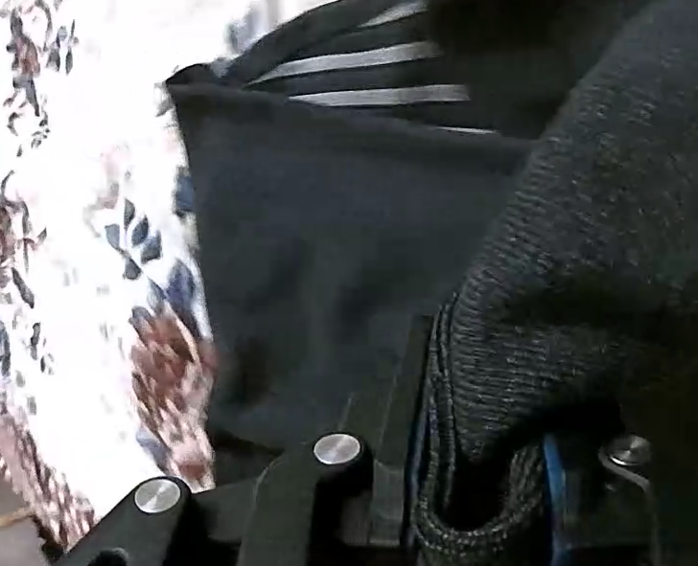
- Along the viewing direction, how far away is the surface at (97, 448) in centimetres? Tell me briefly.
- 57.3 cm, roughly.
- Report the depth value at the surface at (354, 437). [centimetres] Tell me briefly.
- The depth is 8.4 cm.
- Now find how far the surface at (97, 448) is from the surface at (37, 509). [centimetres] Tell me briefly.
- 43.2 cm or so.
- The surface at (66, 396) — depth in centimetres? Tell me briefly.
- The camera is 59.9 cm from the surface at (66, 396).
- Say how far the surface at (136, 13) is from the surface at (354, 437). [centimetres] Tell me briefly.
- My estimate is 42.4 cm.
- What depth does the camera see the surface at (59, 221) at in centimetres? Tell me briefly.
- 52.3 cm, roughly.
- Which is nearer to us in this shot, the surface at (36, 392) or the surface at (37, 509)? Tell me briefly.
- The surface at (36, 392), I think.
- So how far away from us is the surface at (136, 13) in this picture in centimetres? Tell me briefly.
- That's 40.2 cm.
